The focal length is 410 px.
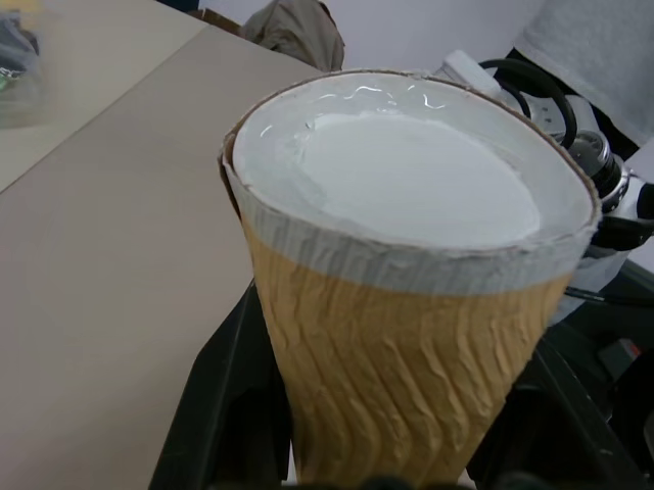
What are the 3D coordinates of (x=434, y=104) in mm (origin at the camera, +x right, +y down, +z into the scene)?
(20, -27, 76)

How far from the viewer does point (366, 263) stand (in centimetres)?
6.2

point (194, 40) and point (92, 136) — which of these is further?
point (194, 40)

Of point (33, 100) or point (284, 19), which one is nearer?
point (33, 100)

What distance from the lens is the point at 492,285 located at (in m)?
0.063

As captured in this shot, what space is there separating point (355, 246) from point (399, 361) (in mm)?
21

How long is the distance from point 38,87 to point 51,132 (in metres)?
0.070

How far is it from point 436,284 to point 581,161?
1.105ft

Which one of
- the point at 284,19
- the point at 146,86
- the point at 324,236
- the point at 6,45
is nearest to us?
the point at 324,236

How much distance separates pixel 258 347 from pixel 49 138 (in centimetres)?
38.4

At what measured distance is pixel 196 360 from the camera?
0.064 metres

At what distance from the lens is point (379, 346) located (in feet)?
0.216

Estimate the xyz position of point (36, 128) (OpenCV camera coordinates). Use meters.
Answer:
(-0.260, -0.106, 0.352)

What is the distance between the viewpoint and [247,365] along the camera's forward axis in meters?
0.063

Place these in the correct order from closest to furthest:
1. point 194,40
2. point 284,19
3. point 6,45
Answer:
point 6,45 → point 194,40 → point 284,19

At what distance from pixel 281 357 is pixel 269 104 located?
0.043 metres

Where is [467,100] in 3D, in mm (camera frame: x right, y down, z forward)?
(27, -28, 77)

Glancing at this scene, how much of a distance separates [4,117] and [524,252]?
0.426 m

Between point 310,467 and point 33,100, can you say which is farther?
point 33,100

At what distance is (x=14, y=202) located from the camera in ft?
0.952

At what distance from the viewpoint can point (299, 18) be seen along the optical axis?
106.2 centimetres

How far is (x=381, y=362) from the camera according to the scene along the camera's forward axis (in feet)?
0.218

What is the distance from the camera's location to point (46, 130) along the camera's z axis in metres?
0.355
